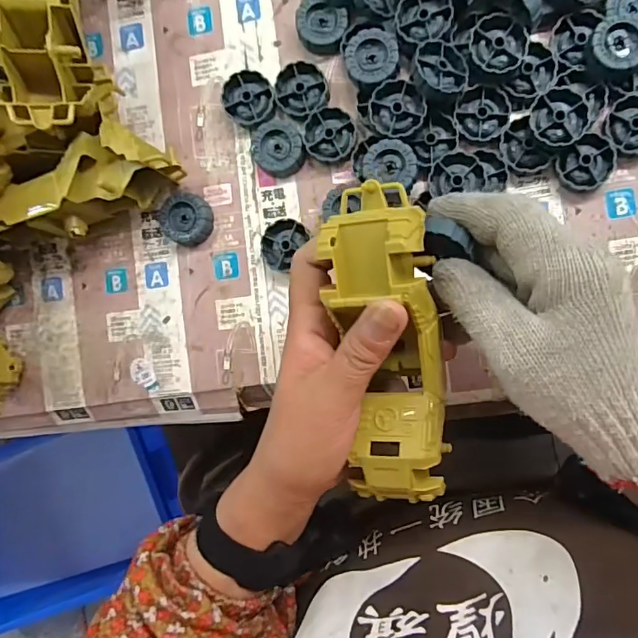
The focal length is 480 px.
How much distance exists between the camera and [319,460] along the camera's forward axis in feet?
0.800

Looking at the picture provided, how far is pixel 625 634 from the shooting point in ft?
0.647

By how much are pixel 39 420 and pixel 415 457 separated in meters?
0.354

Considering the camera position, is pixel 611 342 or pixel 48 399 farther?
pixel 48 399

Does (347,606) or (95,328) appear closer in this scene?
(347,606)

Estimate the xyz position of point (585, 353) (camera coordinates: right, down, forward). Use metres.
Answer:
(0.121, 0.016, 0.201)

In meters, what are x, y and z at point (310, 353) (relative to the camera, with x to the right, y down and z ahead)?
(-0.003, 0.019, 0.256)

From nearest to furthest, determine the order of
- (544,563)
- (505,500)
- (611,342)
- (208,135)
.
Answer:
(611,342), (544,563), (505,500), (208,135)

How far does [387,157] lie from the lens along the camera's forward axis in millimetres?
337

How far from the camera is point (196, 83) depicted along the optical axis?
0.399 meters

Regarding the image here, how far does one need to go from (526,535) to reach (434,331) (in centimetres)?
14.1

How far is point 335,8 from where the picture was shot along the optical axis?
0.359m

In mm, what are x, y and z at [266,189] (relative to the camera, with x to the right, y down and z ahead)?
(-37, -99, 381)

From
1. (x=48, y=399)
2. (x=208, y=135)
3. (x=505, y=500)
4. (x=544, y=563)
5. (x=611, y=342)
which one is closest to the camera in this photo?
(x=611, y=342)

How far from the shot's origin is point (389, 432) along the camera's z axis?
0.254m

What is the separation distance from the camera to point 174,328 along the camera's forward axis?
40.2cm

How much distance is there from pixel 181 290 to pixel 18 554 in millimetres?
1393

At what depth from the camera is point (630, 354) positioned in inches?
7.89

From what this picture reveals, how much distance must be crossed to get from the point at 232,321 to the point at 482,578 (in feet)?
0.828

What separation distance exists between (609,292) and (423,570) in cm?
20.0

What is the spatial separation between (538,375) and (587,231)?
6.64 inches

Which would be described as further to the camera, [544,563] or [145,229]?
[145,229]

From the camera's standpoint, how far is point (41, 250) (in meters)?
0.439
